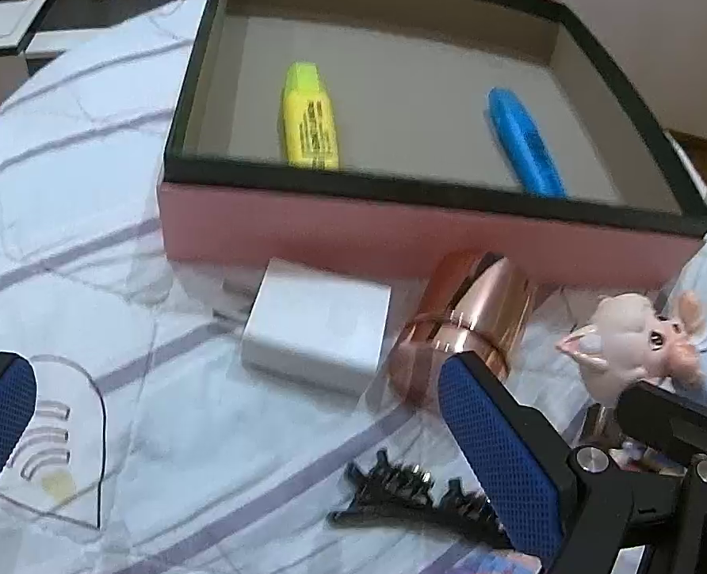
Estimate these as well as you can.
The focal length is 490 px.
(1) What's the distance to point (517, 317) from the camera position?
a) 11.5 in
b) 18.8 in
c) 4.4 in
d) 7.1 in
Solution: d
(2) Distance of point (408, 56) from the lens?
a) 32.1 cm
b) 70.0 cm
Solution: a
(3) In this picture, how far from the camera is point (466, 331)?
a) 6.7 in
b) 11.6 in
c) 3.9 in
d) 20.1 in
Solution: a
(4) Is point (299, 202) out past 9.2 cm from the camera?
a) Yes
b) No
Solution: a
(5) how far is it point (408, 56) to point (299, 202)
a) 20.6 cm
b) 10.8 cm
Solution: a
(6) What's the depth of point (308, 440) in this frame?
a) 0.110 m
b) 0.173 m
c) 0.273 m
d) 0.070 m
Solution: b
